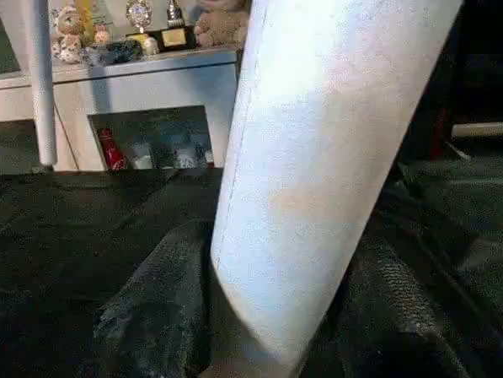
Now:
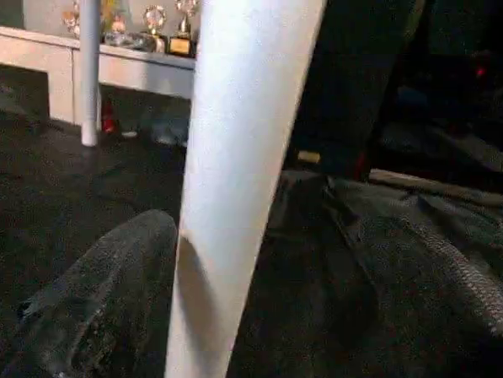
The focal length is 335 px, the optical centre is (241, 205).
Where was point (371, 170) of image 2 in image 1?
[455, 128]
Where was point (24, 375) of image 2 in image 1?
on the gripper
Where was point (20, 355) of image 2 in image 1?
on the gripper
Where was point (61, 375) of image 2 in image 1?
on the gripper
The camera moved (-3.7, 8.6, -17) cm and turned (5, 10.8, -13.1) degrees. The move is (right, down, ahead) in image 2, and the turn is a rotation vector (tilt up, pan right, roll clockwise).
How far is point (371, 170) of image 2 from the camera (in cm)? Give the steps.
Match in image 1: (455, 128)
Lens distortion: small
Corrected for the turn = (455, 128) rotated by (-5, -10.8, 13.1) degrees = (381, 202)
Shift in y = 202 - 170 = 32 px
Pixels from centre = 202 - 205 = -3 px
Depth = (focal length * move down - pixels from centre * move ahead) / shift = (335 * 8.6 - (-3) * (-17)) / 32 = (2881 - 51) / 32 = 2830 / 32 = 88.4 cm
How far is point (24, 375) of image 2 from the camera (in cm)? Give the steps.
Match in image 1: it moves with the camera, so can't triangulate
Estimated depth ≈ 5.2 cm
